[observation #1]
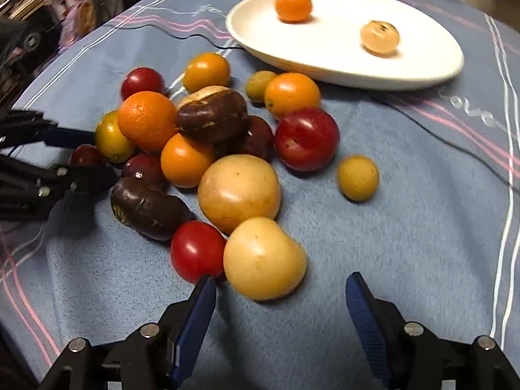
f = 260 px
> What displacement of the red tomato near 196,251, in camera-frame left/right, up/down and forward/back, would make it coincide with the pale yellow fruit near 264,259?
Right 0.03 m / down 0.00 m / back 0.01 m
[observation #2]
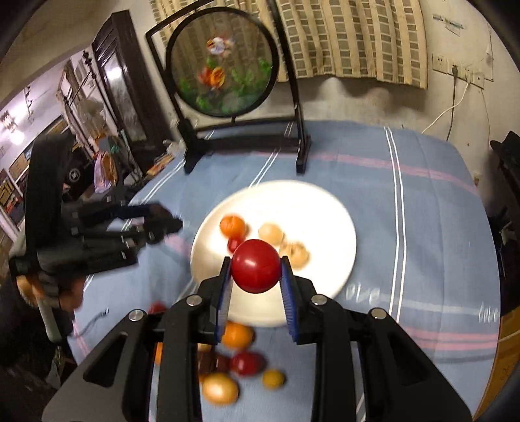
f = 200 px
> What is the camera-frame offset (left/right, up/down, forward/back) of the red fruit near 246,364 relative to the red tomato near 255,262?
Left 0.01 m / down 0.15 m / forward 0.08 m
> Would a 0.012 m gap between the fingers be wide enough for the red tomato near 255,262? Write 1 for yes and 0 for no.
0
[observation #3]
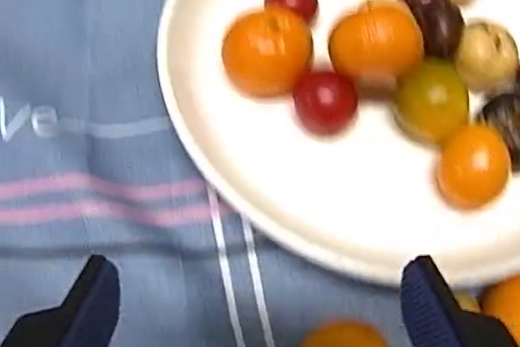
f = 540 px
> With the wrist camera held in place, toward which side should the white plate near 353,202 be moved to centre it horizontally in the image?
Left
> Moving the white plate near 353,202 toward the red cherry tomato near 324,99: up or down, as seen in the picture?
Up
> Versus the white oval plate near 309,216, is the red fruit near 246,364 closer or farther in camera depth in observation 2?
Closer
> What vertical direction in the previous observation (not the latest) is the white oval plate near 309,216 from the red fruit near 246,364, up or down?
Up
